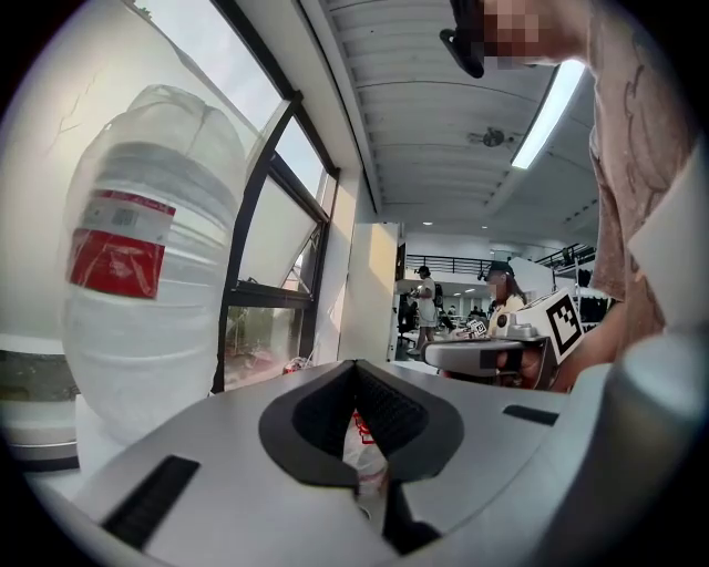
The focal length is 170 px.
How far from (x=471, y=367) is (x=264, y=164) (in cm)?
111.5

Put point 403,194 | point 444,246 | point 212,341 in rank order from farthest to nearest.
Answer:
1. point 444,246
2. point 403,194
3. point 212,341

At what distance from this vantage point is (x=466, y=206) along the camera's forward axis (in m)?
2.379

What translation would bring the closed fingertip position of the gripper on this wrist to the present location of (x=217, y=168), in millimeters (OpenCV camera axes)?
(-179, -196, 44)

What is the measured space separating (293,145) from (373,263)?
1203 millimetres

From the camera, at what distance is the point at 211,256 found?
0.183 m

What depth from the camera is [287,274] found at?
4.381 ft

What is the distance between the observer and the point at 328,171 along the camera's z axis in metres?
1.663

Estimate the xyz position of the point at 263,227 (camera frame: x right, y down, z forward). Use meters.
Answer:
(-0.571, -0.339, 0.969)

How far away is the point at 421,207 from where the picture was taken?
8.934 feet

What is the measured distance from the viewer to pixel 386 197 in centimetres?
261.2

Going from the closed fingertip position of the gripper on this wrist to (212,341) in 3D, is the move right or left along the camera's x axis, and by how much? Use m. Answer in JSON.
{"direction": "left", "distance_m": 0.219}

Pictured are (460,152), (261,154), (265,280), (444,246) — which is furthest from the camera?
(444,246)

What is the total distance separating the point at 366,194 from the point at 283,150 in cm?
122.2

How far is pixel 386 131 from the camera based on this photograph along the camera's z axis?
1.415m

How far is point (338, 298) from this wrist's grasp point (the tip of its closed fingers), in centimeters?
134.9

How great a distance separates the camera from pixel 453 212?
8.399 ft

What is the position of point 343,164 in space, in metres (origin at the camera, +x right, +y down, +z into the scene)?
(-0.097, -1.286, 1.633)

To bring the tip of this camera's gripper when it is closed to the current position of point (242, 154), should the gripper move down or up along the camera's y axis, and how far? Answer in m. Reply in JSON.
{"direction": "up", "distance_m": 0.252}

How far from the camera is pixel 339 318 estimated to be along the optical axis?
141.9cm

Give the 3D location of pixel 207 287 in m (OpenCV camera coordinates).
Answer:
(-0.195, 0.009, 0.184)

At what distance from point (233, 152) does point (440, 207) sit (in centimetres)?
317.8

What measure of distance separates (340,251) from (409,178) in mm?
1596

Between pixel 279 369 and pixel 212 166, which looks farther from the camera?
pixel 279 369

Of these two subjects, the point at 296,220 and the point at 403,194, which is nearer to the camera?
the point at 296,220

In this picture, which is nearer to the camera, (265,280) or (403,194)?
(265,280)

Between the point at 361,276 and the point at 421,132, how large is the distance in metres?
1.653
